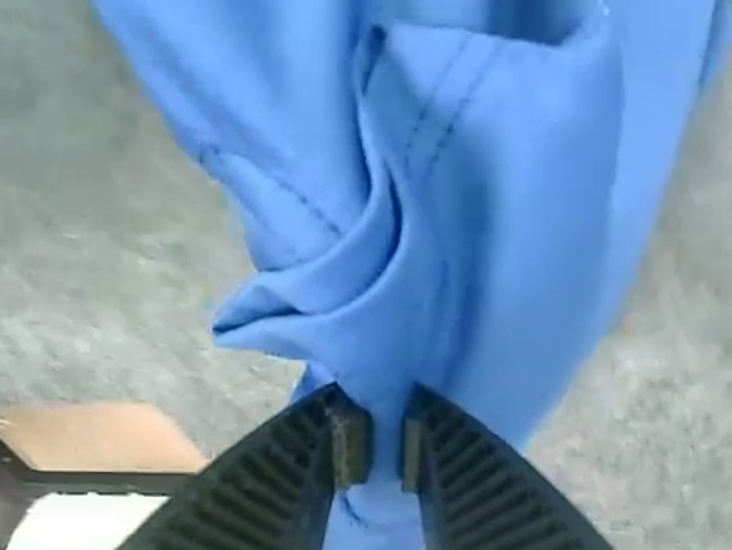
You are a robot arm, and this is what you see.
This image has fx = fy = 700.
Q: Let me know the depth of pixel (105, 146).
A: 20.9 cm
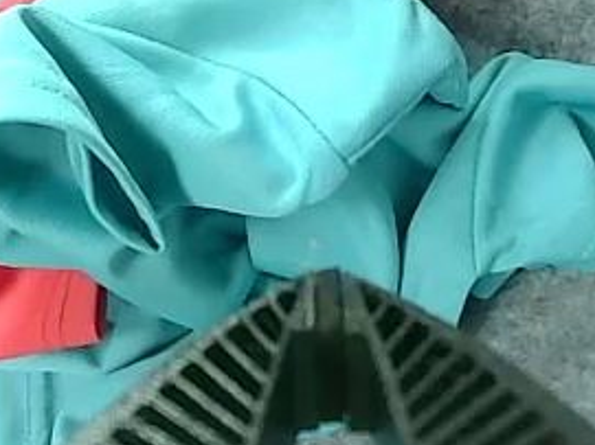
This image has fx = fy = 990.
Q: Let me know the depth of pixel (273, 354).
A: 11.7 cm
